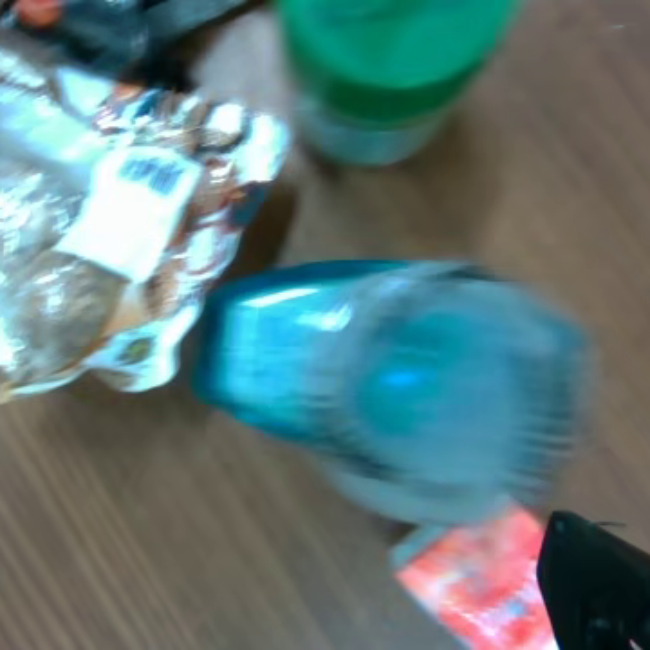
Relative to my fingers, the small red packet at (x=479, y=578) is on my right.
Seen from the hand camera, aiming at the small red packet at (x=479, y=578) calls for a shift down.
